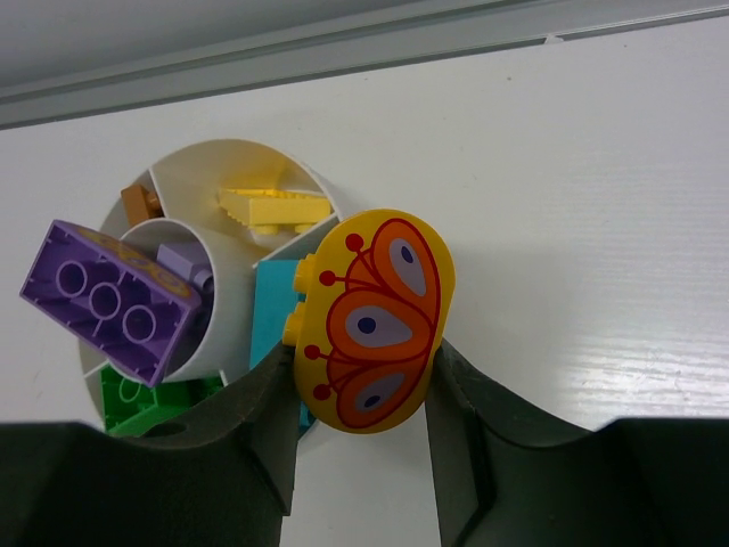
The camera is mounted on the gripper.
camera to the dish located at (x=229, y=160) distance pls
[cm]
about 20.9 centimetres
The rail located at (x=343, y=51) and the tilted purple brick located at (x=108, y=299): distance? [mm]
about 240 millimetres
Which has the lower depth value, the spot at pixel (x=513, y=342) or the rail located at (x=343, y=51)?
the spot at pixel (x=513, y=342)
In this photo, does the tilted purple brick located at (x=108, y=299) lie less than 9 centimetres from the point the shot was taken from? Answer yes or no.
no
